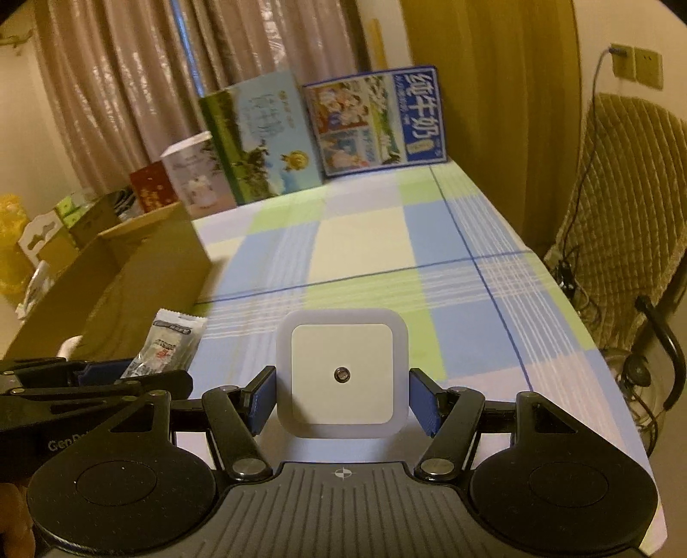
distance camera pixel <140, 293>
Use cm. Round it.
33 cm

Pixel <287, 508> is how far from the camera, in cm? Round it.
5 cm

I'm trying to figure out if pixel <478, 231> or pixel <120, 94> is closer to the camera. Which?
pixel <478, 231>

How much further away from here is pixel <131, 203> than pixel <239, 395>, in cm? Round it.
127 cm

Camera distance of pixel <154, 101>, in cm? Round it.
123 cm

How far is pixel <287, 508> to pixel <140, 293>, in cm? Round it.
36 cm

